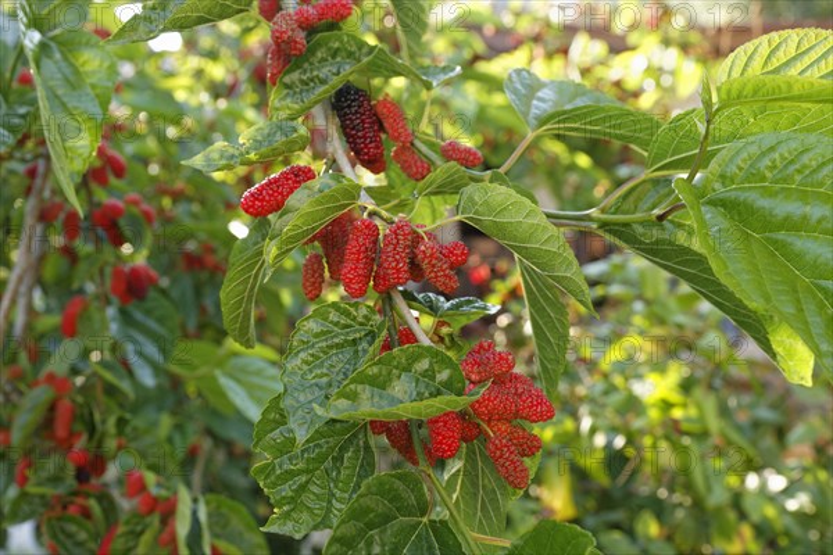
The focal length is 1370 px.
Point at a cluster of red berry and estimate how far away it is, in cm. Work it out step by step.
Pixel: (481, 415)
Edges: (369, 422), (554, 411)
Size in the image = sqrt((554 - 369)^2 + (422 - 411)^2) = 185 px
Physical size ≈ 5.3 cm
Depth = focal length * physical size / size in the image = 1370 * 5.3 / 185 = 39.2 cm
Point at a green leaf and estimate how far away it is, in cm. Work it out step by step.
Pixel: (70, 96)
Edges: (63, 31), (81, 211)
Size in the image = sqrt((81 - 63)^2 + (211 - 31)^2) = 181 px
Physical size ≈ 7.0 cm
Depth = focal length * physical size / size in the image = 1370 * 7.0 / 181 = 53.0 cm
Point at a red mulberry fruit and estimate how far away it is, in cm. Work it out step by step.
Pixel: (360, 126)
Edges: (343, 85), (378, 172)
Size in the image = sqrt((378 - 343)^2 + (172 - 85)^2) = 94 px
Physical size ≈ 3.1 cm
Depth = focal length * physical size / size in the image = 1370 * 3.1 / 94 = 45.2 cm
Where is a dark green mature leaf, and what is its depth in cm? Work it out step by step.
Pixel: (775, 240)
Edges: (750, 140), (808, 382)
Size in the image = sqrt((808 - 750)^2 + (382 - 140)^2) = 249 px
Physical size ≈ 7.0 cm
Depth = focal length * physical size / size in the image = 1370 * 7.0 / 249 = 38.5 cm
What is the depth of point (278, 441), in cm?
39.8
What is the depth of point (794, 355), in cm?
42.6
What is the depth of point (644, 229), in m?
0.434
